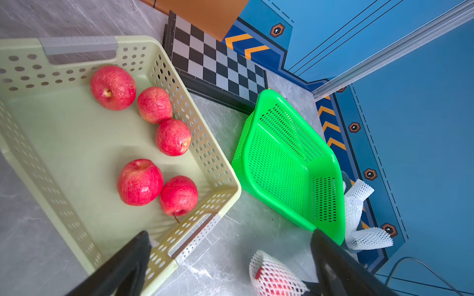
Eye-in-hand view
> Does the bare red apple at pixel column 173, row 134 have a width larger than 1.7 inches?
yes
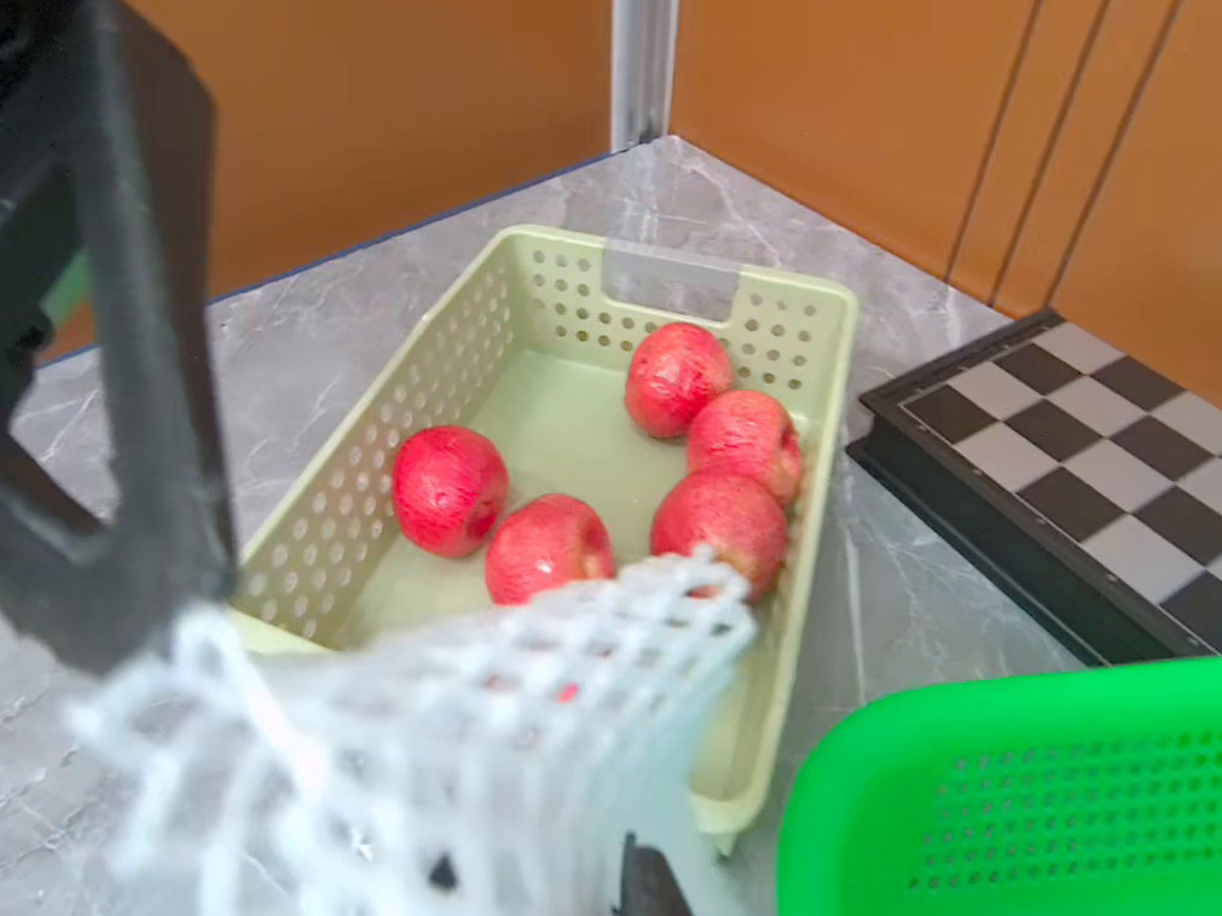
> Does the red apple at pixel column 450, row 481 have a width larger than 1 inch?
yes
